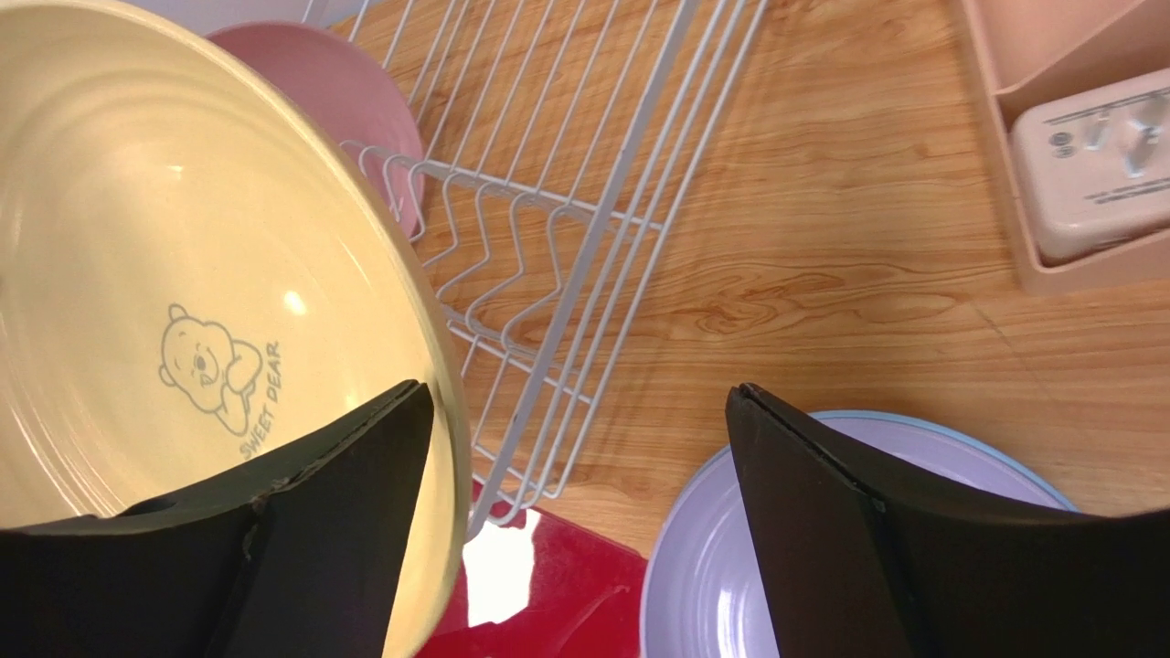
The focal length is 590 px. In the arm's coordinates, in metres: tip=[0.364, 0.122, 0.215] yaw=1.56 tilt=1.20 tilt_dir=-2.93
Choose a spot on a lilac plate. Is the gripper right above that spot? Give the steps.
Lilac plate: pixel (705, 606)
Going straight down, the gripper lands at: (768, 441)
Offset right in the picture ~ -0.035 m
Offset up in the picture ~ -0.082 m
Picture right, in the arm's axes = (cos(yaw), sin(yaw)) = (cos(1.56), sin(1.56)) = (0.011, 1.000)
Picture up, in the arm's axes = (-sin(yaw), cos(yaw)) = (-1.000, 0.011)
Move = offset right * picture right + offset up * picture up = -0.035 * (0.011, 1.000) + (-0.082) * (-1.000, 0.011) = (0.082, -0.036) m
Target = tip + move = (0.364, 0.122) + (0.082, -0.036) = (0.446, 0.086) m
Length of the move = sqrt(0.082**2 + (-0.036)**2) = 0.090 m
Lined up (within 0.02 m)? 0.090 >= 0.02, so no
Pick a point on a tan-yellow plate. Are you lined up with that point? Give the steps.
Tan-yellow plate: pixel (221, 307)
Going straight down, the gripper lands at: (768, 441)
Offset right in the picture ~ -0.099 m
Offset up in the picture ~ 0.029 m
Picture right, in the arm's axes = (cos(yaw), sin(yaw)) = (cos(1.56), sin(1.56)) = (0.011, 1.000)
Picture up, in the arm's axes = (-sin(yaw), cos(yaw)) = (-1.000, 0.011)
Move = offset right * picture right + offset up * picture up = -0.099 * (0.011, 1.000) + 0.029 * (-1.000, 0.011) = (-0.030, -0.099) m
Target = tip + move = (0.364, 0.122) + (-0.030, -0.099) = (0.334, 0.023) m
Length of the move = sqrt((-0.030)**2 + (-0.099)**2) = 0.103 m
Lined up (within 0.02 m)? 0.103 >= 0.02, so no
